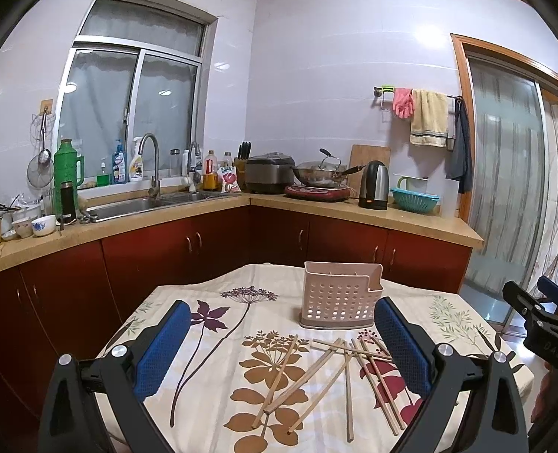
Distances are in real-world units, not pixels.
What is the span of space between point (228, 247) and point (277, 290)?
525 millimetres

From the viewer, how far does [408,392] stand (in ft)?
0.93

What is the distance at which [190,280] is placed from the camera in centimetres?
93.5

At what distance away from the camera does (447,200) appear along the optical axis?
3.099 ft

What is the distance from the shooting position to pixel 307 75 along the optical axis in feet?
4.71

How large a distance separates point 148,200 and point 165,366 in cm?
118.9

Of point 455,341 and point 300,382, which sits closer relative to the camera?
point 300,382

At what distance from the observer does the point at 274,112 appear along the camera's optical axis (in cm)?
165.8

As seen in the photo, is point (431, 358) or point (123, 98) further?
point (123, 98)

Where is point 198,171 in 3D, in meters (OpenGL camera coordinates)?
(-0.524, 0.361, -1.387)

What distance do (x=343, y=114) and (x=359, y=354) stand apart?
1.45 meters

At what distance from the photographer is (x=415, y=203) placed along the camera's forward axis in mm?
997

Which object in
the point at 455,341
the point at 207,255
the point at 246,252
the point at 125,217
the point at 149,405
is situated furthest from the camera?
the point at 246,252

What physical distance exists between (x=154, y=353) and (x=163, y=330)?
0.01 m

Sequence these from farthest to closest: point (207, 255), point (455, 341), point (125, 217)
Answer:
1. point (207, 255)
2. point (125, 217)
3. point (455, 341)

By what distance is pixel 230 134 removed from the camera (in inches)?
67.60

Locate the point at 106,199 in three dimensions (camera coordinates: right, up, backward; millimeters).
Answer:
(-952, 164, -987)

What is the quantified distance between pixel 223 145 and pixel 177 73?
75.5 cm

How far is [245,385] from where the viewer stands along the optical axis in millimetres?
322

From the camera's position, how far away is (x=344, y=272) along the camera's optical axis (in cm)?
51.0

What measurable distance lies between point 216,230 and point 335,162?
2.265 feet

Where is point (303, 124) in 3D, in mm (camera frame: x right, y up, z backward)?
(174, 754, -1549)
